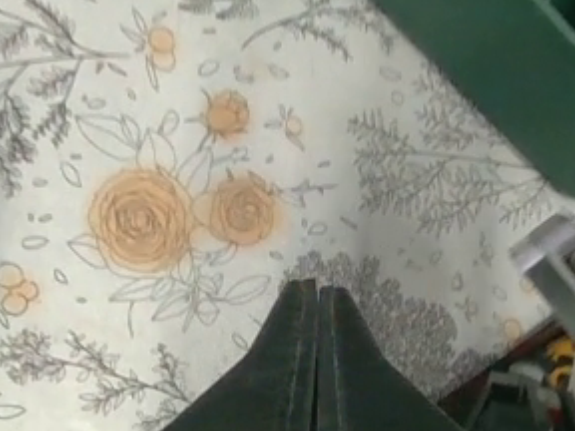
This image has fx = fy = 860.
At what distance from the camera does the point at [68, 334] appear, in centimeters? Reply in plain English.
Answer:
Seen from the camera, the point at [68, 334] lies at a depth of 30.4 centimeters.
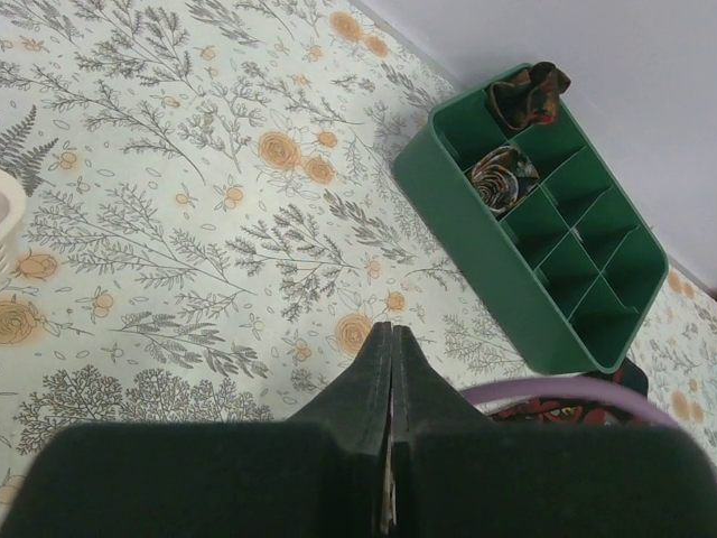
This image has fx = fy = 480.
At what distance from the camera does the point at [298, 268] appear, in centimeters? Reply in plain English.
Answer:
Seen from the camera, the point at [298, 268] lies at a depth of 41.6 centimeters.
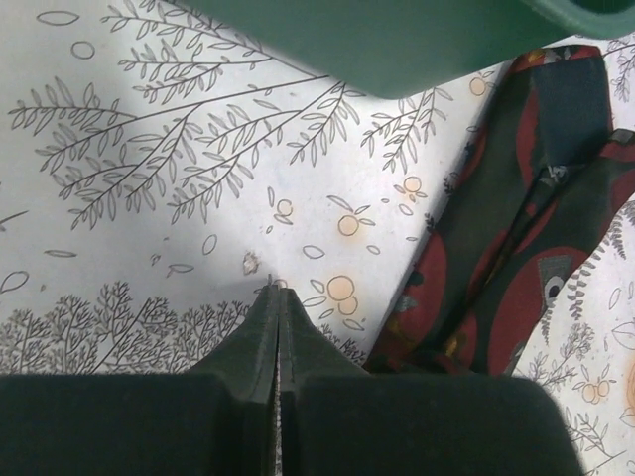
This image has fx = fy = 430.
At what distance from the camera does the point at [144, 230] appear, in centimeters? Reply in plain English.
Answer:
Seen from the camera, the point at [144, 230] lies at a depth of 13.5 centimeters.
